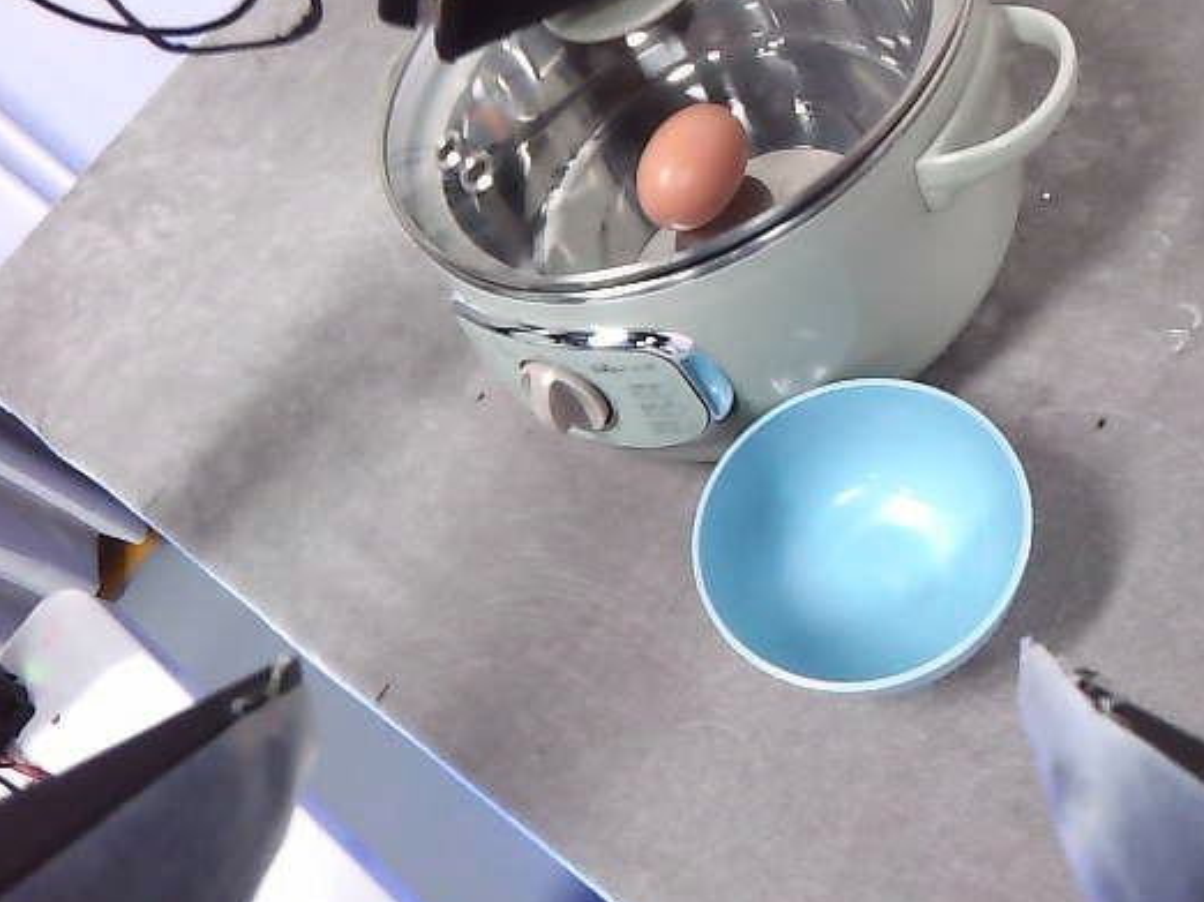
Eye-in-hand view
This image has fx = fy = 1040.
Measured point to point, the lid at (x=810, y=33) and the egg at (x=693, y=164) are 3.1 in apart.
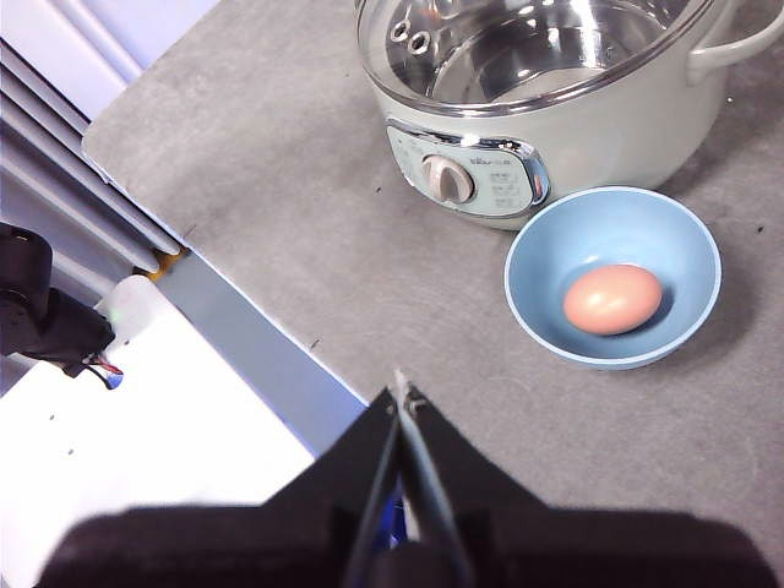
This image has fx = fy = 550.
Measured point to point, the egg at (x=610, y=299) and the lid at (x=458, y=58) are 9.2 in apart.
